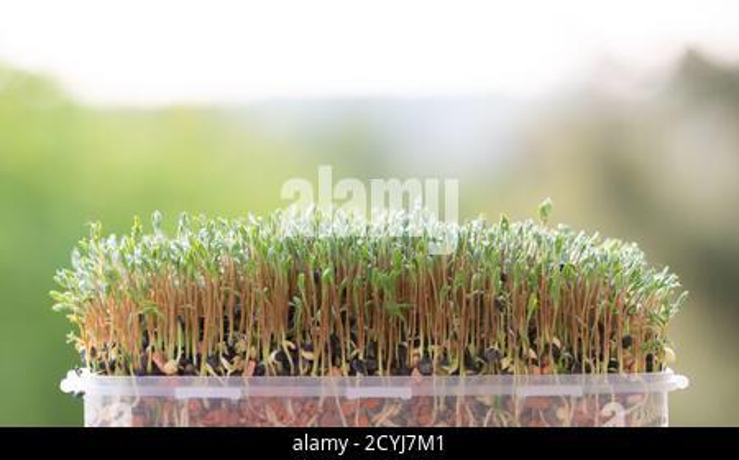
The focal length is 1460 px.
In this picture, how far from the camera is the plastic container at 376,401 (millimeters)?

410 mm

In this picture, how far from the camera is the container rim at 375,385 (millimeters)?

409 mm

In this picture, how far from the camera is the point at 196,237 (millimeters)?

437 mm

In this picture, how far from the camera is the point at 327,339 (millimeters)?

413 mm

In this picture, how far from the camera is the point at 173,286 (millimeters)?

422 mm

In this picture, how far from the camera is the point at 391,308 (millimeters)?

410 mm

